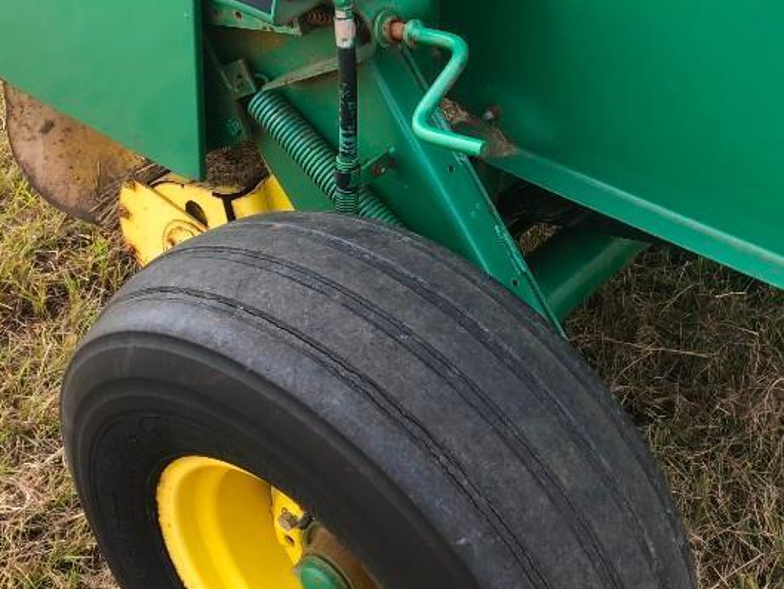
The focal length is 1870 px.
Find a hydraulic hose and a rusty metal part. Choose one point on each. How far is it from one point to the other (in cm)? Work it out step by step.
Hydraulic hose: pixel (349, 103), depth: about 191.7 cm
Rusty metal part: pixel (68, 159), depth: about 259.1 cm
Offset across the image: about 44.7 cm
Depth offset = 259.1 - 191.7 = 67.4 cm
Total distance = sqrt(offset across the image^2 + depth offset^2) = sqrt(44.7^2 + 67.4^2) = 80.9 cm
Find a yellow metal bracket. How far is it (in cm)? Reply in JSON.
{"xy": [187, 211], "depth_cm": 233.9}
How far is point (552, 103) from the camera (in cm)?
205.7
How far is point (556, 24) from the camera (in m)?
1.99
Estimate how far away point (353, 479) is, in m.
1.78
